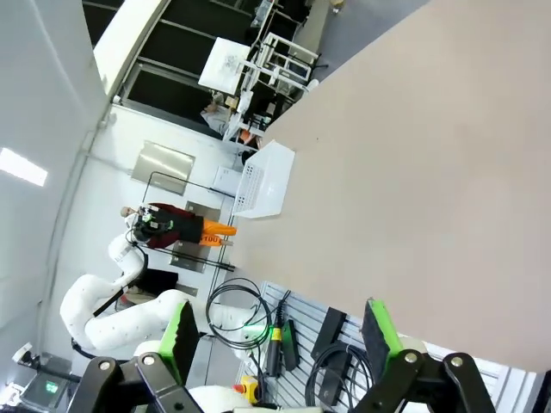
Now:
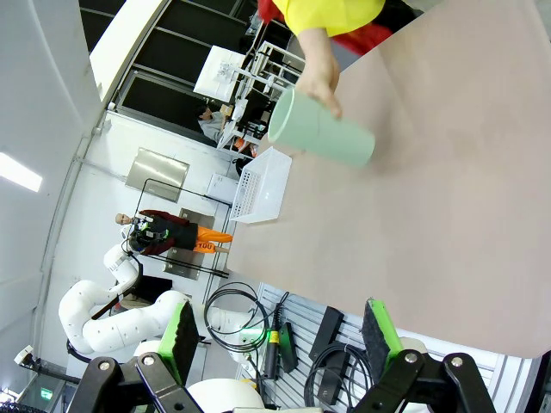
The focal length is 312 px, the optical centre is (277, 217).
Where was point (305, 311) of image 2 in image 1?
[307, 308]
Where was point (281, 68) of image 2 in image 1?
[287, 60]
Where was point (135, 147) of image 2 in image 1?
[141, 140]
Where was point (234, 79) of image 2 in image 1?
[239, 71]
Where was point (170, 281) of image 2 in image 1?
[176, 274]
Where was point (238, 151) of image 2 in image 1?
[244, 143]
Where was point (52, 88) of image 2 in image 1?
[55, 82]
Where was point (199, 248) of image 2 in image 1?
[205, 241]
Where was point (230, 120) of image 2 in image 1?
[235, 113]
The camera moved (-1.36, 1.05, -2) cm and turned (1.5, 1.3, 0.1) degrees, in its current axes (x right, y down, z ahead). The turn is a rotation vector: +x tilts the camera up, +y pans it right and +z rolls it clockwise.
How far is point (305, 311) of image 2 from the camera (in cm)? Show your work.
In image 1: (307, 308)
Lens distortion: small
With the camera's turn undone = (307, 308) rotated by (-1.5, -1.3, -0.1) degrees = (300, 317)
Shift in y = 317 - 311 = 6 px, too small to triangulate
Depth by eye ~ 87.3 cm
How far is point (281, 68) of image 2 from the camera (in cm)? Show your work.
In image 1: (287, 60)
Lens distortion: too large to triangulate
Depth by eye ~ 341.0 cm
